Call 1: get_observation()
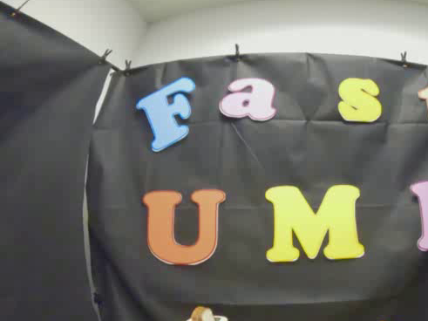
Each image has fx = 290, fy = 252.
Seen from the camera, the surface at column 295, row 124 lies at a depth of 108.9 centimetres.
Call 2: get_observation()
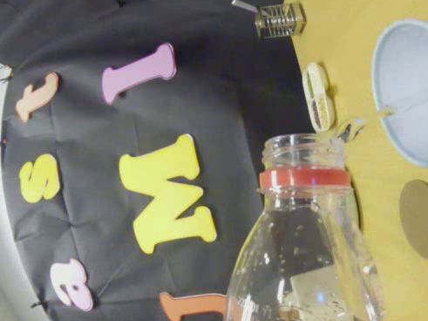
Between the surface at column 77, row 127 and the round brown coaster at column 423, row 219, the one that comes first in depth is the round brown coaster at column 423, row 219.
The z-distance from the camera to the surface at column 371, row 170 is 42.4 centimetres.
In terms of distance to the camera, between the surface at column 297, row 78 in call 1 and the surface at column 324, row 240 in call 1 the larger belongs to the surface at column 297, row 78 in call 1.
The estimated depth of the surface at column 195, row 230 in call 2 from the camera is 83.9 centimetres.
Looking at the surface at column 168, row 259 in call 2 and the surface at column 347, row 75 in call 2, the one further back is the surface at column 168, row 259 in call 2.
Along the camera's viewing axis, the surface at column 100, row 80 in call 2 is 98.5 centimetres out.
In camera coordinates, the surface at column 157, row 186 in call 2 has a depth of 88.5 centimetres.
